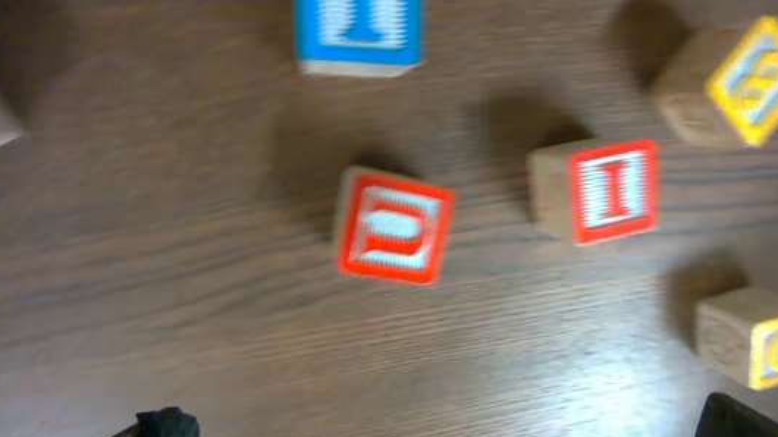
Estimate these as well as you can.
If the gripper's shell got scuffed by the cube seen at (593, 175), which side, right or left in the camera's view, would the scuff most likely be on?
right
Looking from the camera, where would a wedge on the block seen at (756, 327) stop it from drifting sideways into the cube seen at (593, 175), right or left?
left
If detections are sorted by top-left-origin y in ascending order, which comes first, the cube seen at (593, 175) or the block seen at (756, 327)?
the cube
If a scanner read this picture from top to bottom, which of the block seen at (756, 327) or the cube seen at (593, 175) would get scanned last?
the block
Suppose the robot wants the block seen at (756, 327) dead centre in its view. Should it rotate the camera right or left?
right
